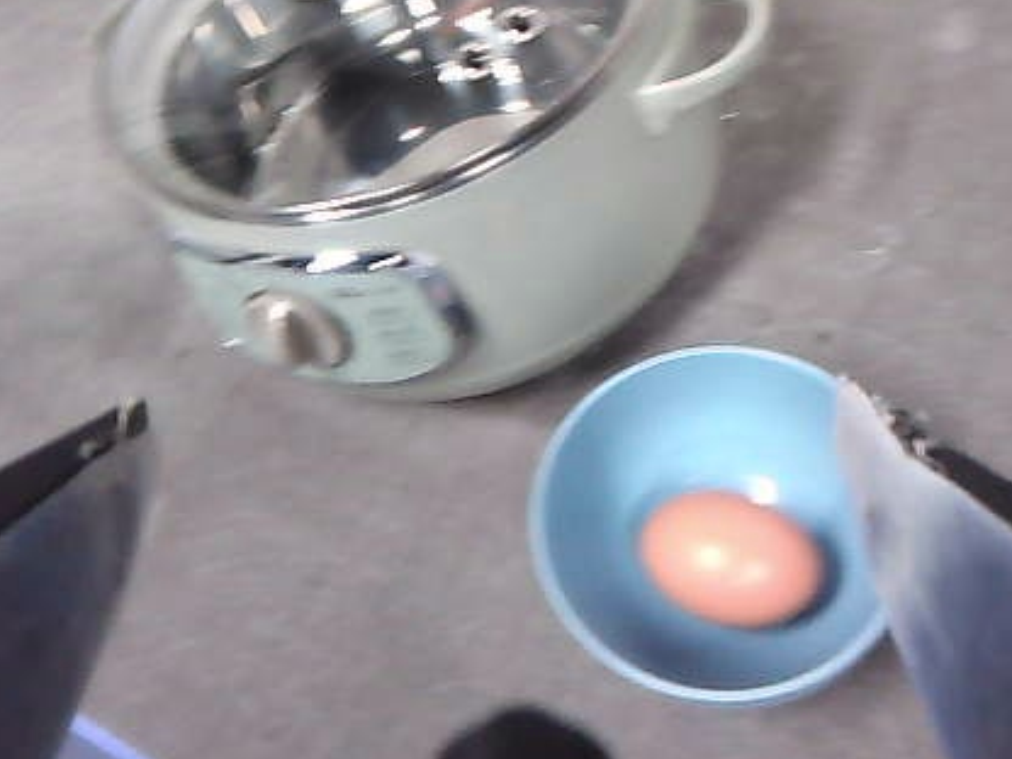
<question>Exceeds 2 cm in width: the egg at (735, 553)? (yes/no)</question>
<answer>Yes.</answer>
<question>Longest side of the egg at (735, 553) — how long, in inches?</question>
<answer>2.3</answer>
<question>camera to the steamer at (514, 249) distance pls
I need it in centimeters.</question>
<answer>38.7</answer>
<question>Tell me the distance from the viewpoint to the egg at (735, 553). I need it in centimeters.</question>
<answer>35.4</answer>
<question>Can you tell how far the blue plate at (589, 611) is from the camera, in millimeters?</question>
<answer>351</answer>
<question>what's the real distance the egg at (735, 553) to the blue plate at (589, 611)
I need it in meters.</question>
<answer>0.050</answer>
